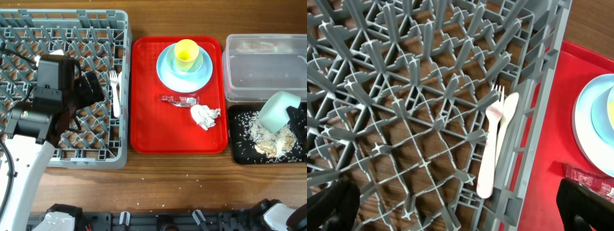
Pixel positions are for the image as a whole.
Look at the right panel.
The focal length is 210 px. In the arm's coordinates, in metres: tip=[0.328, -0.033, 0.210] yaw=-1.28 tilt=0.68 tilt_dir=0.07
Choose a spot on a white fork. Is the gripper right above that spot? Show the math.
White fork: at (491, 147)
Going straight down, the gripper lands at: (430, 168)
Offset right in the image: about 0.081 m
Offset up in the image: about 0.030 m
Image right, in the arm's axes = (cos(yaw), sin(yaw)) = (cos(-1.28), sin(-1.28)) = (0.287, -0.958)
Image up, in the arm's axes = (-sin(yaw), cos(yaw)) = (0.958, 0.287)
Move = offset right * image right + offset up * image up = 0.081 * (0.287, -0.958) + 0.030 * (0.958, 0.287) = (0.052, -0.069) m
Goal = tip + move = (0.328, -0.033) + (0.052, -0.069) = (0.380, -0.102) m
Length of the move = sqrt(0.052^2 + (-0.069)^2) = 0.086 m
Lined up (within 0.02 m)? 0.086 >= 0.02, so no
